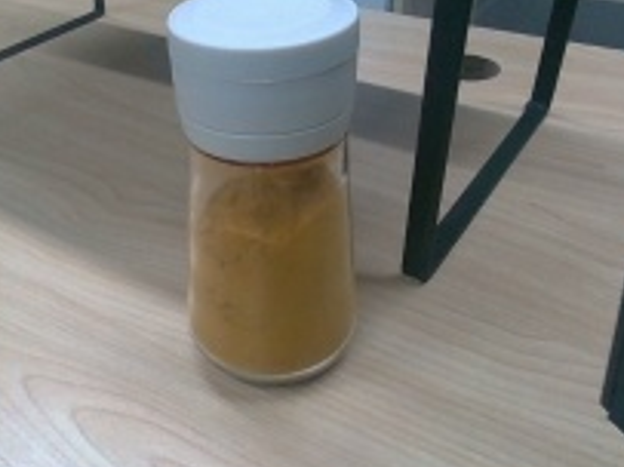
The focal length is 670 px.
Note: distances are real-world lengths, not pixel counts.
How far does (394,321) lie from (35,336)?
0.556ft

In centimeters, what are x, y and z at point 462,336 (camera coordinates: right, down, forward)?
(6.7, 4.7, 31.3)

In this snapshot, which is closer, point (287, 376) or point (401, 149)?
point (287, 376)

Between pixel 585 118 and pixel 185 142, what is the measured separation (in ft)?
0.912

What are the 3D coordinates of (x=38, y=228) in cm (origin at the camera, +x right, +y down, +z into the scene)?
(-15.9, -0.3, 37.1)

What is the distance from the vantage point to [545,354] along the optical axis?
30.6 centimetres

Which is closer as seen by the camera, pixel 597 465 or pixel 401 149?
pixel 597 465

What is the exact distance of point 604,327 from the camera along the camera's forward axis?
32.2 cm

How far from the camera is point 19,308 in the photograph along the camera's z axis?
1.041 feet

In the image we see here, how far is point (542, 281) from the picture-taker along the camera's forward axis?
34.6cm

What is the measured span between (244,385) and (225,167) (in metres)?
0.105

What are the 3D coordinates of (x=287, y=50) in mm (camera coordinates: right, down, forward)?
(-8, -54, 198)

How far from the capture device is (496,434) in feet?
0.886

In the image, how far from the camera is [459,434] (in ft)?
0.883

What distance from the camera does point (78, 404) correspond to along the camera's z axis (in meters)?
0.272

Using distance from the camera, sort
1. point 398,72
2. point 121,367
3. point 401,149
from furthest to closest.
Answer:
point 398,72
point 401,149
point 121,367

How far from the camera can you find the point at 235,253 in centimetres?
24.7

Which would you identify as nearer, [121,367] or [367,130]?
[121,367]

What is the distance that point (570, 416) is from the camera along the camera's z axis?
27.9 cm

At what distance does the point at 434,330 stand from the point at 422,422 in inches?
2.11

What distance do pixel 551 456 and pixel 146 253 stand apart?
21.5 cm

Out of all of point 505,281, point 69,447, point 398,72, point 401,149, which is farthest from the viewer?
point 398,72

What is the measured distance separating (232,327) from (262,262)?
35 millimetres
